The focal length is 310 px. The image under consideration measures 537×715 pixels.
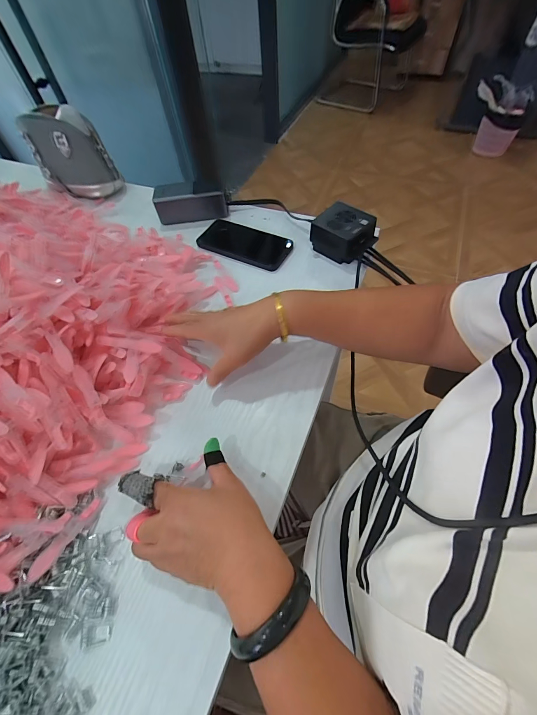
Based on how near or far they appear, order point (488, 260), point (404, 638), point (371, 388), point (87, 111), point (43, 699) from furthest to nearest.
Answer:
point (488, 260) → point (87, 111) → point (371, 388) → point (43, 699) → point (404, 638)

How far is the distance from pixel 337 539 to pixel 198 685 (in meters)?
0.174

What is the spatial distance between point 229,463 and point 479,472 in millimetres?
225

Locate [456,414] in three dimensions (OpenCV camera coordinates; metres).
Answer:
(0.153, 0.046, 0.252)

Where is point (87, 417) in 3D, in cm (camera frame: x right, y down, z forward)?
(-19.9, 6.6, 34.1)

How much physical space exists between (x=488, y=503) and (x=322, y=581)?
226 mm

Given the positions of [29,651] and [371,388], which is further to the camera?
[371,388]

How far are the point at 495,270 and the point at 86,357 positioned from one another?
2.151 m

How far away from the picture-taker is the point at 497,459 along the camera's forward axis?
0.683ft

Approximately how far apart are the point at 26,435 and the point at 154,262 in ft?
0.924

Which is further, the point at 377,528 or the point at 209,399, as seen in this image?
the point at 209,399

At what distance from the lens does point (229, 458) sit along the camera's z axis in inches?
13.29

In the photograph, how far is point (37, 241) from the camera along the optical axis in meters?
0.422

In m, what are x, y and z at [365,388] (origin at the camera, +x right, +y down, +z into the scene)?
(0.366, 0.118, 1.163)

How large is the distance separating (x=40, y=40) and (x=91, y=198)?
139.0 centimetres

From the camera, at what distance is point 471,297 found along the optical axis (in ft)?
0.961

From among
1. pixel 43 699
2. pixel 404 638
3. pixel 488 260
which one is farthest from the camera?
pixel 488 260

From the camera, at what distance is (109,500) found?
0.324 m

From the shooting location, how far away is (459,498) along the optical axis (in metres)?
0.216

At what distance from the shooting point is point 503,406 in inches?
8.61

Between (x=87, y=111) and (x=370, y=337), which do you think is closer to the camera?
(x=370, y=337)

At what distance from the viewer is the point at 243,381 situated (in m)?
0.388

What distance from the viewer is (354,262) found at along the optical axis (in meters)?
0.491
